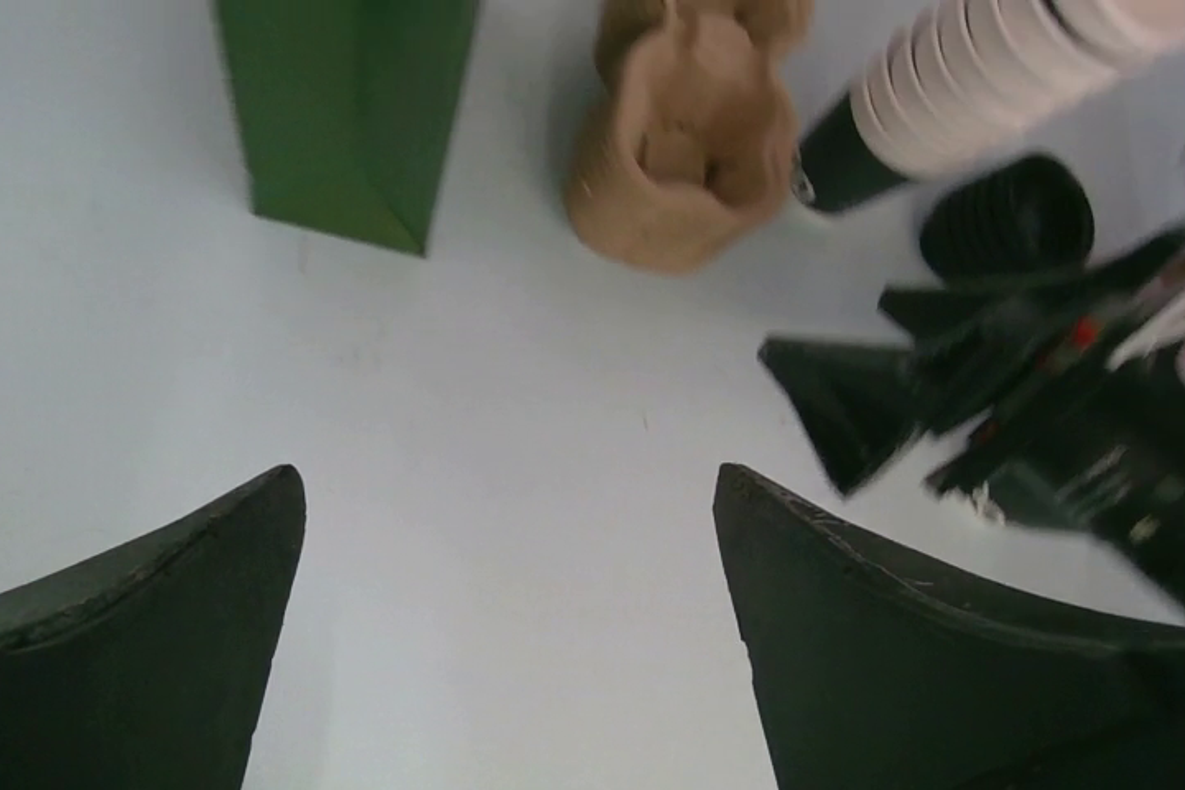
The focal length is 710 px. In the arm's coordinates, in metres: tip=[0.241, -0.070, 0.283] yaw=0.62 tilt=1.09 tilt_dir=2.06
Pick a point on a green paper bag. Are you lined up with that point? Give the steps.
Green paper bag: pixel (344, 66)
Where the gripper would land if it went straight down: (399, 519)
Error right in the image ≈ -0.041 m
Error up in the image ≈ 0.182 m
Image right, in the arm's axes = (cos(yaw), sin(yaw)) = (cos(0.62), sin(0.62)) = (0.814, 0.581)
Image up, in the arm's axes = (-sin(yaw), cos(yaw)) = (-0.581, 0.814)
Move = error right * image right + error up * image up = -0.041 * (0.814, 0.581) + 0.182 * (-0.581, 0.814) = (-0.139, 0.124) m
New position = tip + move = (0.241, -0.070) + (-0.139, 0.124) = (0.102, 0.054) m
Length of the move = sqrt((-0.139)^2 + 0.124^2) = 0.186 m
Lined up (within 0.02 m)? 0.186 >= 0.02, so no
